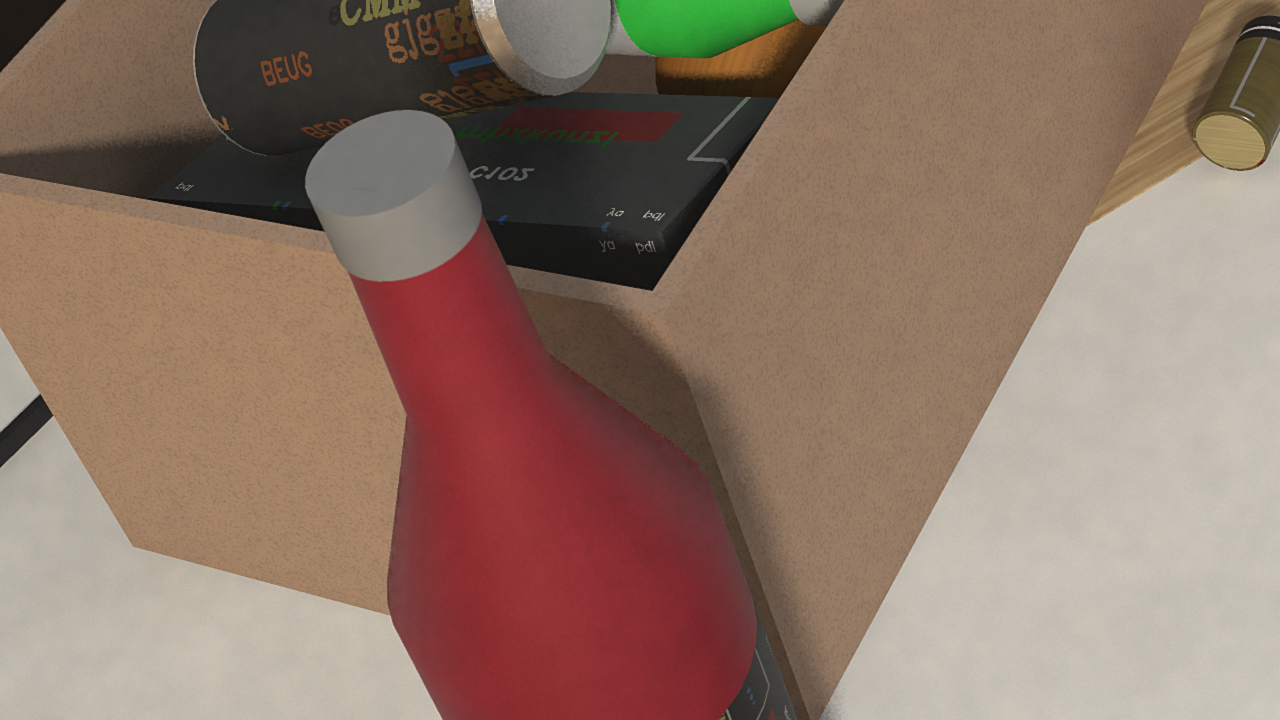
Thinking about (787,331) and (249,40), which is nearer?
(787,331)

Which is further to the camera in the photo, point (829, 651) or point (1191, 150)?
point (1191, 150)

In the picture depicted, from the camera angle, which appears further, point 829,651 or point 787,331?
point 829,651

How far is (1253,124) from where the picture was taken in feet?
2.817

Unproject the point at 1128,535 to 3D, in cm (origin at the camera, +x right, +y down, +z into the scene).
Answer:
(14.5, 5.2, 78.2)

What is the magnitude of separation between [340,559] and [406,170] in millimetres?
345

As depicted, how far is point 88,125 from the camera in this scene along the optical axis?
0.828 m

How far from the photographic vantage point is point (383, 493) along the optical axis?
781 mm

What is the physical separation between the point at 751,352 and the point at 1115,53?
0.246 m

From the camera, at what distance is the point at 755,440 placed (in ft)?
2.296

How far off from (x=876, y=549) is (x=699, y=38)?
16.0cm

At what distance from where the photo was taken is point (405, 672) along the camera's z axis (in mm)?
820

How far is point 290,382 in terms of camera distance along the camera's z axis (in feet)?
2.489

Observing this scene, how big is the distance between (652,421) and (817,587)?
3.66 inches

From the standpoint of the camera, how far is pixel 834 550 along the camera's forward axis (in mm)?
753

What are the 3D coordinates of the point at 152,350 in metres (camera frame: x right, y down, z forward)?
(-0.145, -0.003, 0.784)

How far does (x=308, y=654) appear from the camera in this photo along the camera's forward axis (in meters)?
0.836
